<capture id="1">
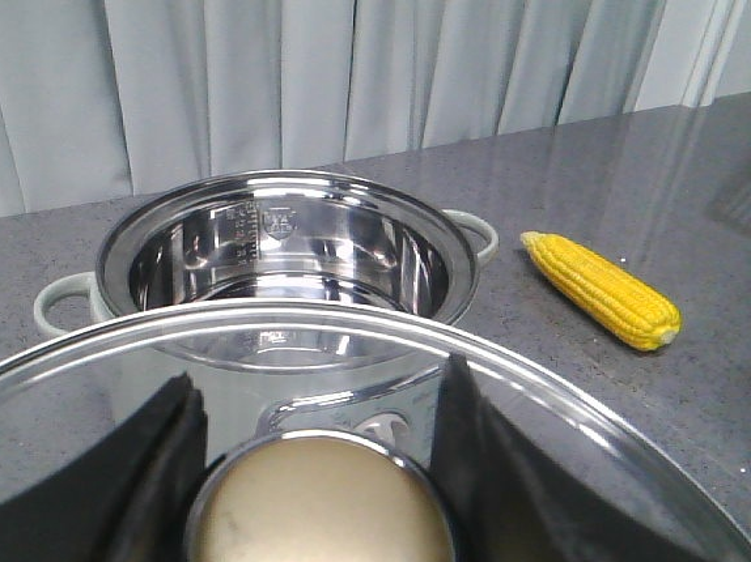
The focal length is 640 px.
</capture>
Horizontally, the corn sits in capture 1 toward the right.
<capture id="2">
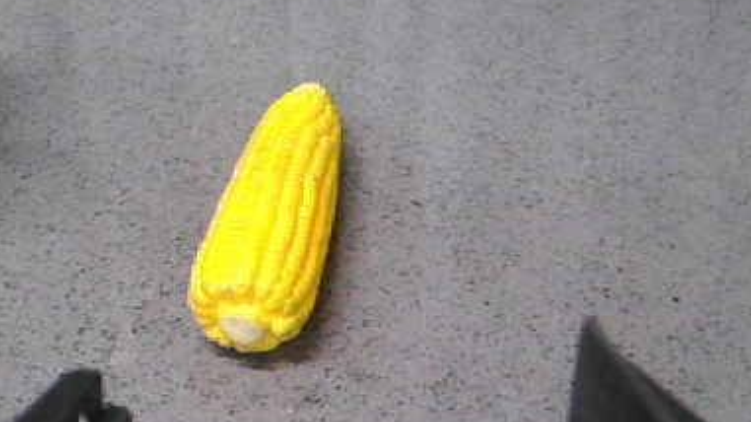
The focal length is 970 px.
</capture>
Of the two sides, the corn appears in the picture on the left.
